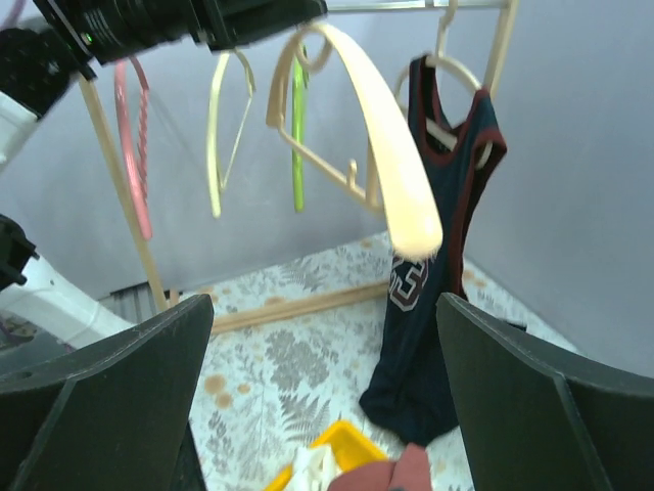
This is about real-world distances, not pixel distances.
- Q: distance between pixel (548, 64) and pixel (375, 383)?
- 0.639 metres.
- Let me check the distance from pixel (510, 146) to pixel (412, 299).
- 0.407 metres.
- Let me know the depth of pixel (569, 151).
- 0.720 metres.
- Where along the depth axis is pixel (412, 299), counting from the camera?
- 0.692 metres.
